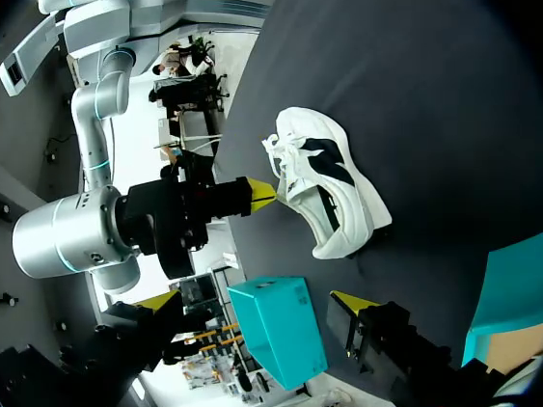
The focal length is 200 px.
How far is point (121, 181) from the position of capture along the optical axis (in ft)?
9.142

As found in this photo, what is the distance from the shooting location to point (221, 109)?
3.117 metres

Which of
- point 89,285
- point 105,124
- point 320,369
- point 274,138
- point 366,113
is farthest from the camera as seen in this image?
point 105,124

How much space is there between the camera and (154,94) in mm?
2525

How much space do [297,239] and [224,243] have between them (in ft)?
9.438

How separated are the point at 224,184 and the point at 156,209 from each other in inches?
3.43

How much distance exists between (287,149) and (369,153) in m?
0.129

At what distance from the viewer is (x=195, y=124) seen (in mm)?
3668

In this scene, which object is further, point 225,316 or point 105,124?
point 105,124

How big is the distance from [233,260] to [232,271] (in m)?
0.461

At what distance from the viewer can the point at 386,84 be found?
0.215 m

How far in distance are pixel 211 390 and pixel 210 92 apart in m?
5.039

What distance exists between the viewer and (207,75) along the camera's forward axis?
3185 millimetres

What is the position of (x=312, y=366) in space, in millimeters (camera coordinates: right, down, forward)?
(123, 435, 411)

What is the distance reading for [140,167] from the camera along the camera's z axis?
3.007 m

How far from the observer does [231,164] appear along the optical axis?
0.845 meters

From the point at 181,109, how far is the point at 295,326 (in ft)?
11.867

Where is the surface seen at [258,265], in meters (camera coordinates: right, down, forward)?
(-0.048, 0.244, 0.775)

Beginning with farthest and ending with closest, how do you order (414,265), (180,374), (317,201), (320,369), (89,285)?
(180,374)
(89,285)
(320,369)
(317,201)
(414,265)

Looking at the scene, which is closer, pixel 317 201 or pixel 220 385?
pixel 317 201

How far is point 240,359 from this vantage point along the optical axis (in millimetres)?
2247

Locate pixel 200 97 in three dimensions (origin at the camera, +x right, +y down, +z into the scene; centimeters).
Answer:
(-115.3, -179.8, 294.5)
